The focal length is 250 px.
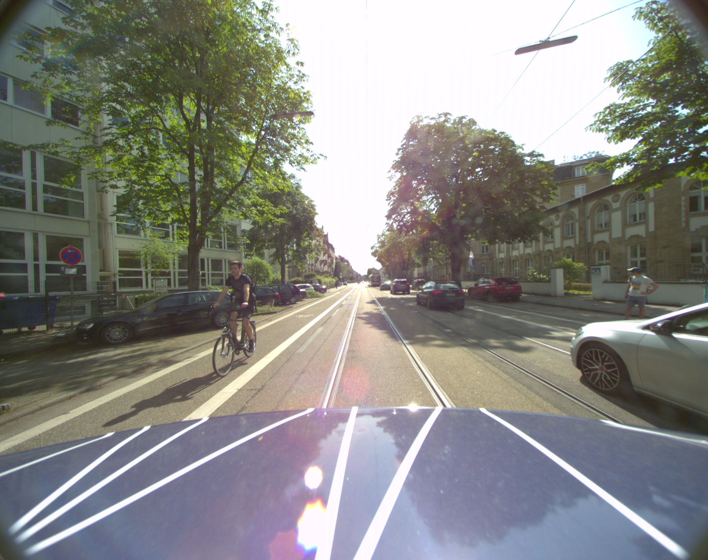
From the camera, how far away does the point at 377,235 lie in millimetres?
70827

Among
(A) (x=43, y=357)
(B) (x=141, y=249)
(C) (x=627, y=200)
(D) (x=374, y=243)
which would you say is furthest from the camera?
(D) (x=374, y=243)

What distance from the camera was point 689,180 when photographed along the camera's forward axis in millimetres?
6840

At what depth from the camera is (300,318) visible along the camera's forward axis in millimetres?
12011

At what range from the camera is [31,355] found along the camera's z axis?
22.5ft

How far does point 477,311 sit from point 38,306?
17802 mm

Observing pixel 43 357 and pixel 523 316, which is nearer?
pixel 43 357

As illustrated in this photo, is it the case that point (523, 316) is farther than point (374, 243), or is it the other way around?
point (374, 243)

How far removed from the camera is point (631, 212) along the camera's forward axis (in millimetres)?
17731

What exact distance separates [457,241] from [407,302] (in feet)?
30.1

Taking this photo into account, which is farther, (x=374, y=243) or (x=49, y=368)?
(x=374, y=243)

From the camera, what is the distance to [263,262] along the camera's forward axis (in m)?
28.9

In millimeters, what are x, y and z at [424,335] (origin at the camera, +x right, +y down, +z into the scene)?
(2040, 1547, 7363)

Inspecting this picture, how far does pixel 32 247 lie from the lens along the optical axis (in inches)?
440

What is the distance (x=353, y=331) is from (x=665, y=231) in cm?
2120

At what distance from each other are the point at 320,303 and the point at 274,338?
1248 centimetres

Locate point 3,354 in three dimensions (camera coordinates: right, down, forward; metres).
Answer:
(-9.59, 1.95, 6.77)

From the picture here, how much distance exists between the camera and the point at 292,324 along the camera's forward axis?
10.4 meters

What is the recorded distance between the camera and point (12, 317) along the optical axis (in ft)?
27.9

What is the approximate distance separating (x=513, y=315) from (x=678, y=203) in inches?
575

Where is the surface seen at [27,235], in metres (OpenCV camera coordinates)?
(-14.59, -2.12, 11.06)

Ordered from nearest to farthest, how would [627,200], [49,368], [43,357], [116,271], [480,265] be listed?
[49,368] < [43,357] < [116,271] < [627,200] < [480,265]

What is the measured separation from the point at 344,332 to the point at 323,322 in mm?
2531
